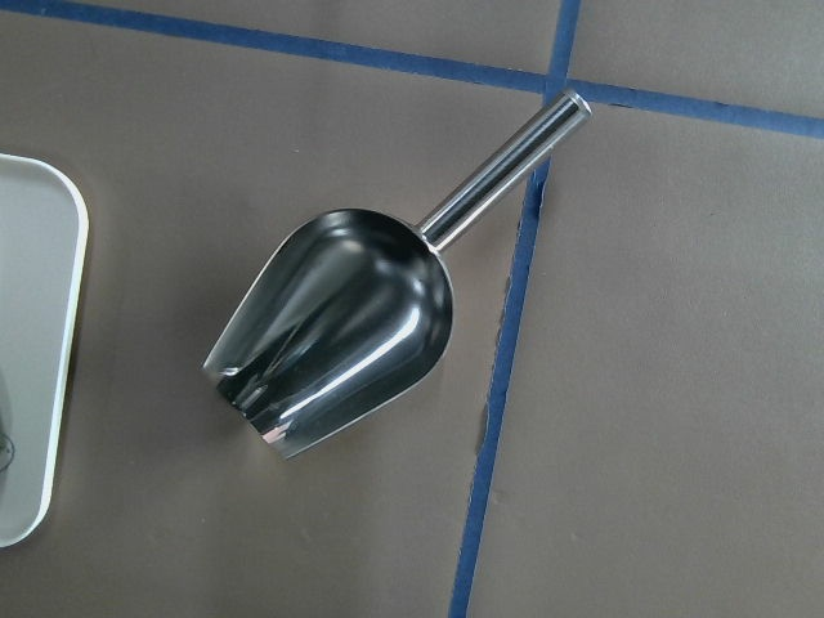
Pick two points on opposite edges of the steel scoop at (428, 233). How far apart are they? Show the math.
Real size ≈ 23.5 cm
Opposite edges: (246, 416), (571, 91)
Size in pixels = √((571 - 246)² + (416 - 91)²) = 460 px
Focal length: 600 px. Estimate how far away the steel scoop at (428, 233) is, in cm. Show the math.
Distance from the camera = focal length × real size / size in pixels = 600 × 23.5 / 460 = 30.7 cm
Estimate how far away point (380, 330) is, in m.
0.306
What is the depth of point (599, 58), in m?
0.318
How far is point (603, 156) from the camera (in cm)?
32.1
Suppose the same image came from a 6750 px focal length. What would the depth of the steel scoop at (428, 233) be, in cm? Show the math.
Distance from the camera = focal length × real size / size in pixels = 6750 × 23.5 / 460 = 344.8 cm
